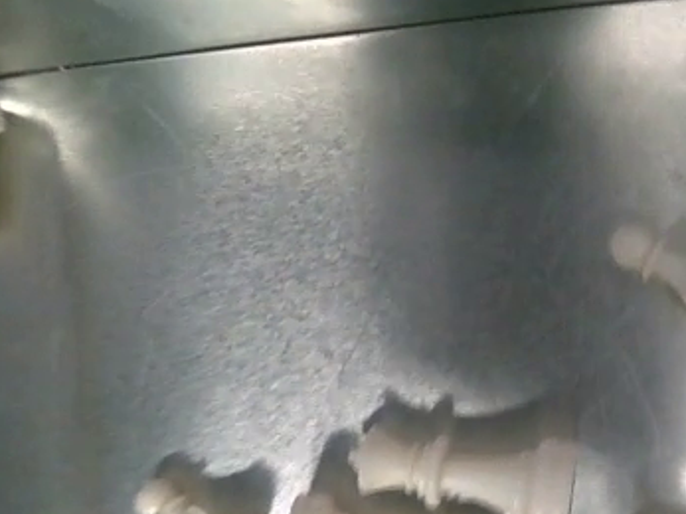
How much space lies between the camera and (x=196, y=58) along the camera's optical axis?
160 millimetres

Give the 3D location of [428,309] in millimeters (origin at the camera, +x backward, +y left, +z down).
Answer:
(-147, -16, 10)

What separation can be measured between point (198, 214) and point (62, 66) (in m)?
0.041

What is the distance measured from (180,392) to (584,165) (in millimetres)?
90

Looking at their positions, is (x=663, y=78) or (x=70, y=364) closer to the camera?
(x=663, y=78)

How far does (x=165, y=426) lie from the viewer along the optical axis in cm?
15.7

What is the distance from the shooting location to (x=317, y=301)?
0.500 ft

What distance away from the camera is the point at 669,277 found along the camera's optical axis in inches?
5.17

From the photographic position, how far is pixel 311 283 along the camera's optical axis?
0.501ft

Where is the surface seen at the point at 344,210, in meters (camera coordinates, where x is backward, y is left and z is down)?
(-0.152, -0.001, -0.009)

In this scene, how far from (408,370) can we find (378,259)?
22mm

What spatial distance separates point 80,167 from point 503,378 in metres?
0.095

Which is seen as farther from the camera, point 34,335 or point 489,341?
point 34,335

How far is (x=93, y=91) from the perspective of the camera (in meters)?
0.165

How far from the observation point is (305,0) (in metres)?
0.138

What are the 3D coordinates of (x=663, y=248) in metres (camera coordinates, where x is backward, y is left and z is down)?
(-0.132, -0.056, -0.002)

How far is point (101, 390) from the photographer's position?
0.161 m

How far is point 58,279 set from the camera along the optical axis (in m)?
0.165

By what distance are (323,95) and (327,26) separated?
13mm
